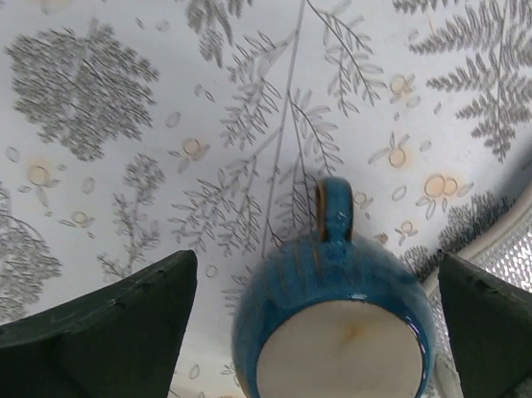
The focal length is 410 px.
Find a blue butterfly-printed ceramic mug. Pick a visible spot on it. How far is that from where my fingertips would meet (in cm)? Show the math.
Where the fingertips would meet: at (314, 261), depth: about 14.9 cm
Blue butterfly-printed ceramic mug: at (334, 329), depth: about 14.8 cm
Forward = object depth - fingertip depth = 14.8 - 14.9 = -0.1 cm
Right of the fingertips: about 0.7 cm
Down from the fingertips: about 2.4 cm
Distance = sqrt(forward^2 + right^2 + down^2) = sqrt((-0.1)^2 + 0.7^2 + 2.4^2) = 2.5 cm
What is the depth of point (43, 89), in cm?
18.1
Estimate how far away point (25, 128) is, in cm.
18.4
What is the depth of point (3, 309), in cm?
20.5
